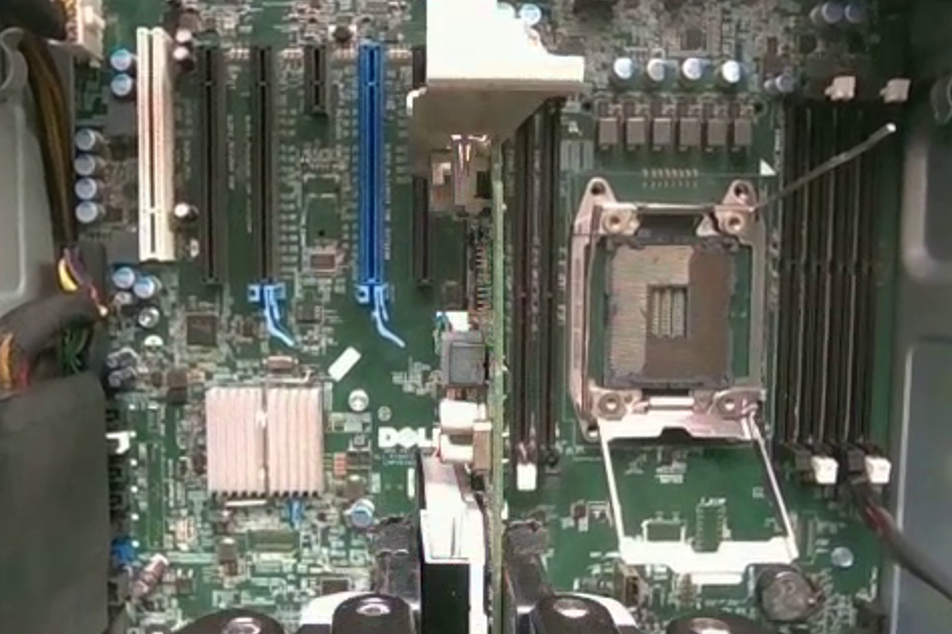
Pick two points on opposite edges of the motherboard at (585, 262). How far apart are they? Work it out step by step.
True span: about 30.7 cm
Endpoints: (109, 252), (892, 270)
Span in the image = sqrt((892 - 109)^2 + (270 - 252)^2) = 783 px
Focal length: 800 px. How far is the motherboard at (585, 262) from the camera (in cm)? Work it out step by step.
Distance from the camera = focal length * true span / span in the image = 800 * 30.7 / 783 = 31.4 cm
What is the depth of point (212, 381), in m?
0.312
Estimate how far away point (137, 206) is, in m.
0.307
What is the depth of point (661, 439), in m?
0.315
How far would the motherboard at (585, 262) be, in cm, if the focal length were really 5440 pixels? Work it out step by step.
Distance from the camera = focal length * true span / span in the image = 5440 * 30.7 / 783 = 213.3 cm
